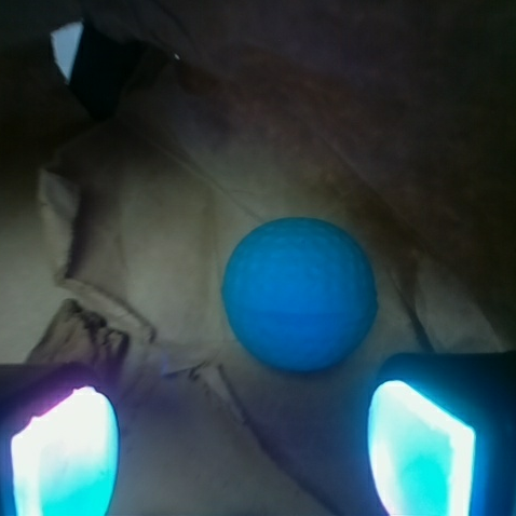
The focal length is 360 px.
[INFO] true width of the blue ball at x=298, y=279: 4 centimetres.
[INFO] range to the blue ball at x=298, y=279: 9 centimetres.
